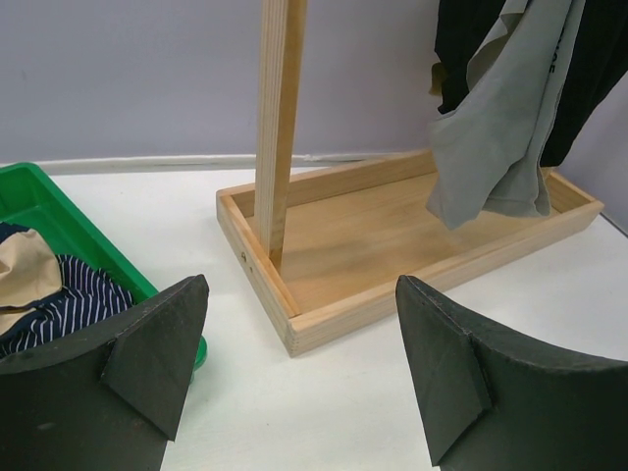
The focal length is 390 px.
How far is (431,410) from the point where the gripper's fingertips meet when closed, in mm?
64

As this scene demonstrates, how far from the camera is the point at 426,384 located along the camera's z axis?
4.65 inches

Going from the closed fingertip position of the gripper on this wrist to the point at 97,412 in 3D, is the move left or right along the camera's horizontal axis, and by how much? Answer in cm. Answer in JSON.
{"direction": "left", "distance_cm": 3.9}

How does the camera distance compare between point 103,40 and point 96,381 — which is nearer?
point 96,381

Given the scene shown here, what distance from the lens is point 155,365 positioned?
0.105 metres

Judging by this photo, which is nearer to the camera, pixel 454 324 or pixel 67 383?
pixel 67 383

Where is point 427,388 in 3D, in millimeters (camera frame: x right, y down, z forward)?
(34, 45, 117)

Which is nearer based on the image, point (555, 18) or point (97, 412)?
point (97, 412)

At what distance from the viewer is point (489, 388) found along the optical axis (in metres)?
0.075

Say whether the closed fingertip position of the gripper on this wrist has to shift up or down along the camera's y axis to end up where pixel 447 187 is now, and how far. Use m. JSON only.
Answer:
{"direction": "up", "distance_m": 0.068}

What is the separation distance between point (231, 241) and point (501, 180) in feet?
1.054

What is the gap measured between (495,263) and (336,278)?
0.226 m

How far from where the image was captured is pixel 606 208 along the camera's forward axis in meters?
0.748

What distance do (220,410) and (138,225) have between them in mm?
279

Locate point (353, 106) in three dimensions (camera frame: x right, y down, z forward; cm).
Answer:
(6.4, -23.3, 66.4)

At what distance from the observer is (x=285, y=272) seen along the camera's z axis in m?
0.482

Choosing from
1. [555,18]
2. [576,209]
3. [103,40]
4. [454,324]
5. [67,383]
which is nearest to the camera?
[67,383]

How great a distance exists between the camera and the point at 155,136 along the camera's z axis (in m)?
0.612

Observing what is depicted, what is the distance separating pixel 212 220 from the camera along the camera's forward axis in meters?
0.538

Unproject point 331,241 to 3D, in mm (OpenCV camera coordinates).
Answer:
(20, 1, 533)

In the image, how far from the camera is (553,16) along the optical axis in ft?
0.887

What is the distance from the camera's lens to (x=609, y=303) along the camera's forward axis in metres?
0.527

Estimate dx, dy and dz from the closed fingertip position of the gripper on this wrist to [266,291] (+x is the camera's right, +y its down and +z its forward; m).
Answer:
(-0.049, 0.039, 0.266)

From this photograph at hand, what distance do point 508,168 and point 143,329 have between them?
1.140 ft

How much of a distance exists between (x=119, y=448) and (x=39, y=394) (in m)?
0.033

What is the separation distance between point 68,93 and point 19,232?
0.289 meters

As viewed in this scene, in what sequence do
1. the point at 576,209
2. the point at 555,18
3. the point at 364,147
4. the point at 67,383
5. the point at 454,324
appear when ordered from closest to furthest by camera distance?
1. the point at 67,383
2. the point at 454,324
3. the point at 555,18
4. the point at 576,209
5. the point at 364,147
